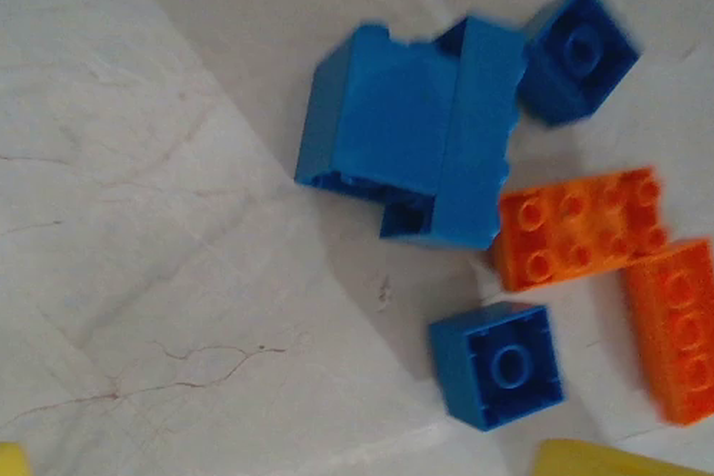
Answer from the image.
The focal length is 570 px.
If the orange brick at (673,286) were turned to face the small blue brick at (498,374), would it be facing to the left or right in the photo? Return JSON.
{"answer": "left"}
For someone standing across from the camera and looking straight back at it, is the small blue brick at (498,374) to the right or left of the orange brick at (673,286)? Return JSON.
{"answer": "right"}
Once the picture is rotated 180 degrees, which would have the larger top-origin y pixel value, the orange brick at (673,286) or the small blue brick at (498,374)? Return JSON.
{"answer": "the orange brick"}
If the photo is rotated 90 degrees clockwise, which ends up farther left: the small blue brick at (498,374) or the orange brick at (673,286)? Return JSON.
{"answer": "the small blue brick"}
